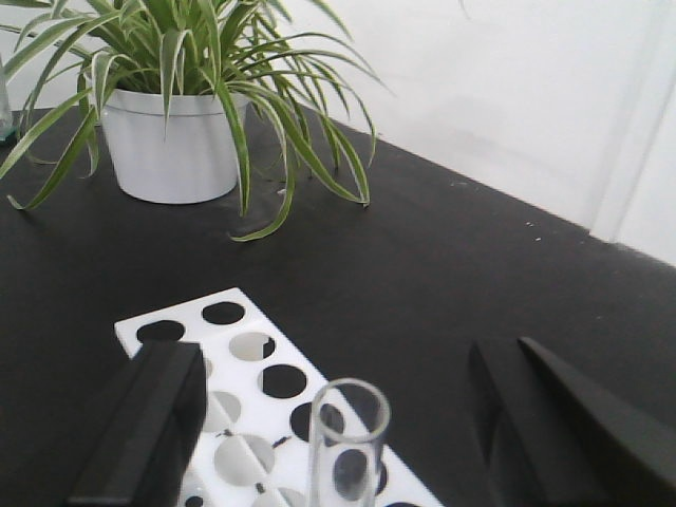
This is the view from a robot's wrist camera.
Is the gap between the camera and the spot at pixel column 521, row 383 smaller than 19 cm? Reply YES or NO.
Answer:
YES
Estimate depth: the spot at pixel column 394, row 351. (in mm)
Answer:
It's about 409 mm away.
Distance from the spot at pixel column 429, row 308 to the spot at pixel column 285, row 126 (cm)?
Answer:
Best guess: 26.2 cm.
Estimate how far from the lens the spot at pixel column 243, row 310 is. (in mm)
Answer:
Somewhere near 290 mm.
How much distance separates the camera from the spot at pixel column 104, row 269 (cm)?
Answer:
Estimated at 46.5 cm.
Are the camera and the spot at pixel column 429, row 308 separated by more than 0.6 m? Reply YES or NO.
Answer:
NO
